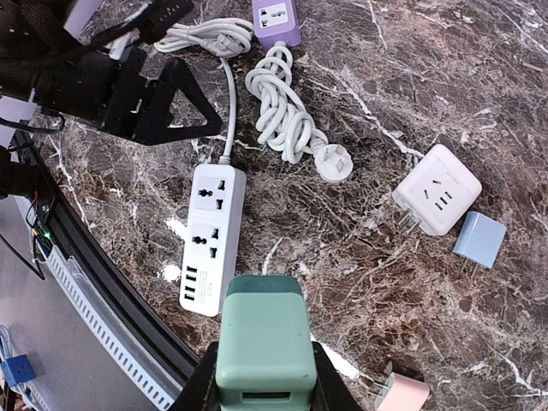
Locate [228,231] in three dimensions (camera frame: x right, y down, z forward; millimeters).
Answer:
(-38, 25, 290)

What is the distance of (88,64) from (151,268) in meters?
0.26

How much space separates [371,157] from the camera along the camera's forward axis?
0.28 metres

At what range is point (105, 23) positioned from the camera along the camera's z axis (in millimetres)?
444

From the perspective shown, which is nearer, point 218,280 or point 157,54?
point 218,280

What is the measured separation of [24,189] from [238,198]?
1.411ft

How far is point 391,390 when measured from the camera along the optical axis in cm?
22.8

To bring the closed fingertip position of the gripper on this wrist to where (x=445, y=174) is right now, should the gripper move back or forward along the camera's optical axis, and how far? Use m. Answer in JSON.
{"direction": "forward", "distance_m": 0.113}

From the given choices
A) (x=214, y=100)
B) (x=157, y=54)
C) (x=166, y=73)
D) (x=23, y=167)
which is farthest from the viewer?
(x=23, y=167)

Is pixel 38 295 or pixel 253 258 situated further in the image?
pixel 38 295

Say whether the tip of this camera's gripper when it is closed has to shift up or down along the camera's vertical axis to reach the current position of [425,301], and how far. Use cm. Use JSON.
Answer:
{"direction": "down", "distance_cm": 4.3}

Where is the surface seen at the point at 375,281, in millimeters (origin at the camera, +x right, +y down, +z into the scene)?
(108, 74, 270)

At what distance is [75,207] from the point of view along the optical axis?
1.342ft

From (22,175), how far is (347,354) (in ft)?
1.90

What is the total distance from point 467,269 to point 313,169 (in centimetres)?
19.1

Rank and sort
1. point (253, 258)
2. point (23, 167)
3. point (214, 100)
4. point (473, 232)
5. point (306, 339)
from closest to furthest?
1. point (306, 339)
2. point (473, 232)
3. point (253, 258)
4. point (214, 100)
5. point (23, 167)

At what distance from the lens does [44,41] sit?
131 millimetres

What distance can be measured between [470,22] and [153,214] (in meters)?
0.47

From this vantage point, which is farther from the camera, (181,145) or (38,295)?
(38,295)

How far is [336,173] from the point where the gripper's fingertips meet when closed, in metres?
0.19

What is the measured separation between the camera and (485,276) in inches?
9.21

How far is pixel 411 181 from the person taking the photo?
0.709 ft

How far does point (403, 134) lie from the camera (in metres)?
0.27

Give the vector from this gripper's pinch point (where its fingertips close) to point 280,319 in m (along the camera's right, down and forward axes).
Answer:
(0.004, -0.019, -0.013)

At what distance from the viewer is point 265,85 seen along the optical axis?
28.1cm

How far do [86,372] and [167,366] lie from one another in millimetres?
193

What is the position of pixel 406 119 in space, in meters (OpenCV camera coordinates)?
(0.146, -0.090, 0.272)
